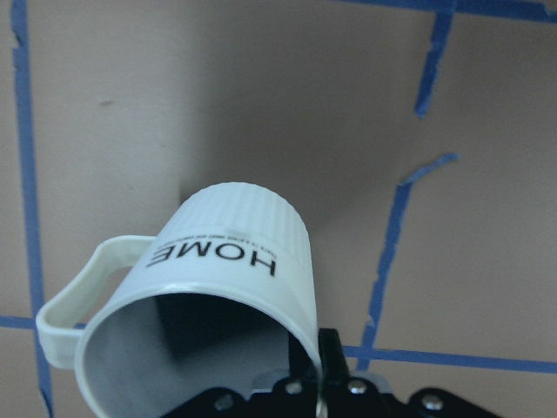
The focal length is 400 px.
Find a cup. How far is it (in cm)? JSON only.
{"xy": [188, 287], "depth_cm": 12.0}
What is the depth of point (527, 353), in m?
0.299
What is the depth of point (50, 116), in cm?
24.9
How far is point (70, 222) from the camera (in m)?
0.271
